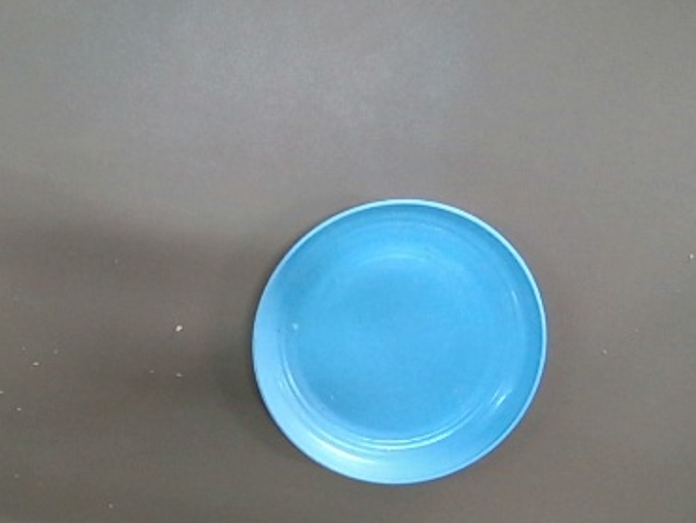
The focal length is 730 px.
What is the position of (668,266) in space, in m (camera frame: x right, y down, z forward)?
(0.226, 0.004, 0.537)

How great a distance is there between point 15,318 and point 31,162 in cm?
10.8

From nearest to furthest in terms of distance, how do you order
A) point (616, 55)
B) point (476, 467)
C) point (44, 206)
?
point (44, 206), point (616, 55), point (476, 467)

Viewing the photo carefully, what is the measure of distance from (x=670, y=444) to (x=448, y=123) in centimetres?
29.3

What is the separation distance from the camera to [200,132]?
0.481 meters

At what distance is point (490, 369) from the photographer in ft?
1.713

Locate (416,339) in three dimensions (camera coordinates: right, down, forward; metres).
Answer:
(0.047, 0.055, 0.517)

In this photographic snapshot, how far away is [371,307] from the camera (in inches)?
20.04

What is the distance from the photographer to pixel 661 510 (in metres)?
0.569

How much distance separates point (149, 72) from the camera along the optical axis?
470 millimetres

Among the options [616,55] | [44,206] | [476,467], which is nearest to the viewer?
[44,206]

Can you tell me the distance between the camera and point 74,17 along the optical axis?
459mm

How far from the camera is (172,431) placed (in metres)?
0.511

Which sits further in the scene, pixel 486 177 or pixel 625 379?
pixel 625 379

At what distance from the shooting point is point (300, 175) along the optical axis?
494 millimetres

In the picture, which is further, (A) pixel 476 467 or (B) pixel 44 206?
(A) pixel 476 467

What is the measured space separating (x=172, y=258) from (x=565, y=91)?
29.0cm

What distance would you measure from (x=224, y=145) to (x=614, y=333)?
0.308 m

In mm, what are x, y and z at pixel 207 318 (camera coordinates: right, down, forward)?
(-98, 40, 502)

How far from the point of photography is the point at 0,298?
481mm

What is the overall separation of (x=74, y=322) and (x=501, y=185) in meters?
0.310

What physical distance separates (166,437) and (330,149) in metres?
0.234
